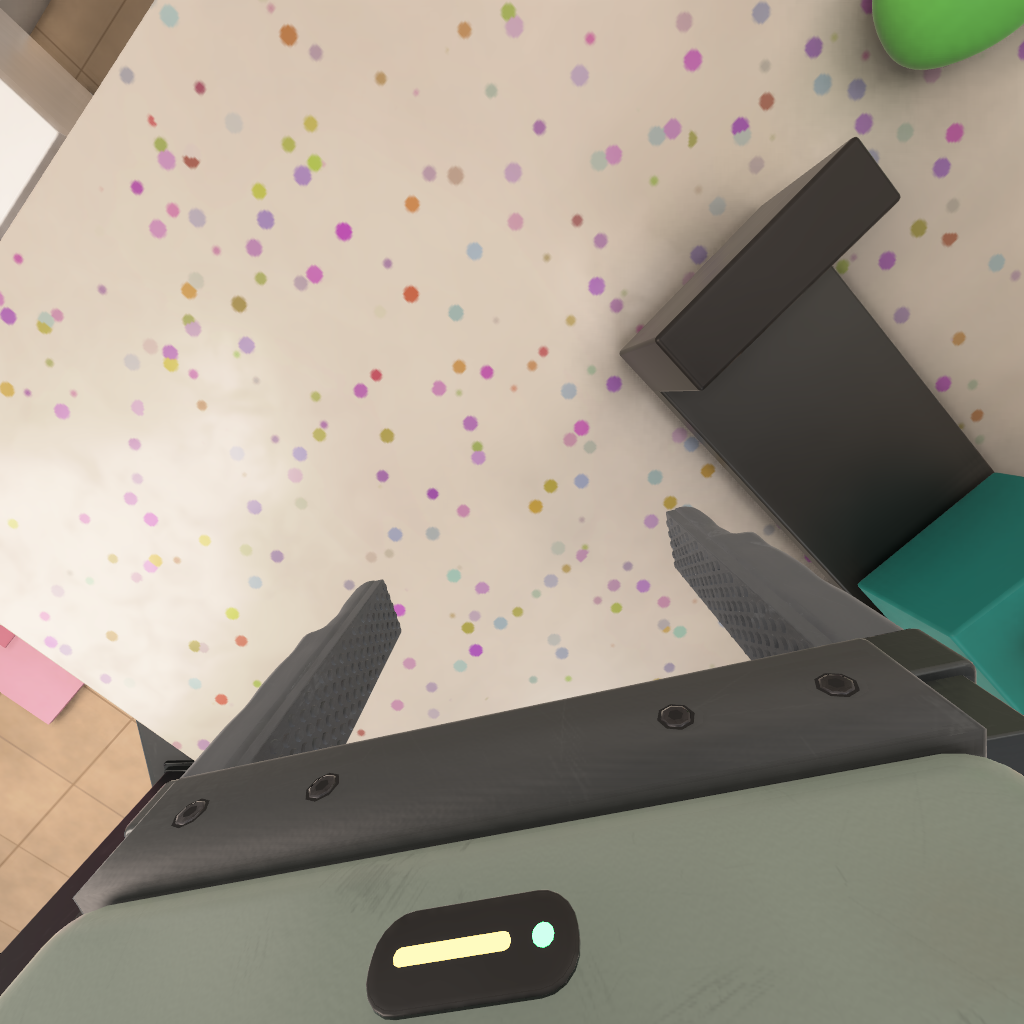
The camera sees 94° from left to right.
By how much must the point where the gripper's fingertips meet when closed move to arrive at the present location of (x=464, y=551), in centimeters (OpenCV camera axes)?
(-3.5, 0.0, 10.1)

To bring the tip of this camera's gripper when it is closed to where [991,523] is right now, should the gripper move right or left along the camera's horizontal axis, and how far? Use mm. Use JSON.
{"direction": "right", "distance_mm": 228}

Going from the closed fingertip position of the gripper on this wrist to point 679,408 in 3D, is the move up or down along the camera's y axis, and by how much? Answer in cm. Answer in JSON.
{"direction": "up", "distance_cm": 7.9}

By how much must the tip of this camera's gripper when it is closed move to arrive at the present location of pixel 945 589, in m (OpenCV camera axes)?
(0.200, 0.013, 0.041)

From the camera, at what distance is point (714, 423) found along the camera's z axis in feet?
0.824

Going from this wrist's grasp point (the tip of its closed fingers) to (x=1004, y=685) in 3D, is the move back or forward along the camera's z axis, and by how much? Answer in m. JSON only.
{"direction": "forward", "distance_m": 0.030}

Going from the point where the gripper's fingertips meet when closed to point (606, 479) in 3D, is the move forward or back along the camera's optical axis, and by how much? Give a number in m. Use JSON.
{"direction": "forward", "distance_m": 0.091}

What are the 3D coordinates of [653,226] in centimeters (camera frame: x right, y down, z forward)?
(7.3, -14.7, 24.3)

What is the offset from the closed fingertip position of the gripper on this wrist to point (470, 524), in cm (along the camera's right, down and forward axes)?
(-3.1, -1.7, 9.7)

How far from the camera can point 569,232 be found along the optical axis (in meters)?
0.243

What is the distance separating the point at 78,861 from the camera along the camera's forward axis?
1.412 m

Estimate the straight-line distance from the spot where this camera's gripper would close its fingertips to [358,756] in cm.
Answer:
11.7

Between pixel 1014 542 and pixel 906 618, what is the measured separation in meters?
0.055

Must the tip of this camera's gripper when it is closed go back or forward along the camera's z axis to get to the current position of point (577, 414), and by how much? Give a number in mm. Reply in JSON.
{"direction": "forward", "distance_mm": 82}

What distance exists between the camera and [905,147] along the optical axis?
0.235m

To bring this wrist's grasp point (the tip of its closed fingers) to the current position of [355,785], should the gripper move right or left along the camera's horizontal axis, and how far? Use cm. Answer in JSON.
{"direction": "left", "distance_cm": 2.8}

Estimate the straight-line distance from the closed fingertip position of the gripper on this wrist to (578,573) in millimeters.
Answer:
111

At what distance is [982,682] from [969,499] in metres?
0.093

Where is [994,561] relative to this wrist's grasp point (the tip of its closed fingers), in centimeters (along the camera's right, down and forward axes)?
(21.6, -0.1, 3.3)

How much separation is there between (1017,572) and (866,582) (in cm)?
6.1
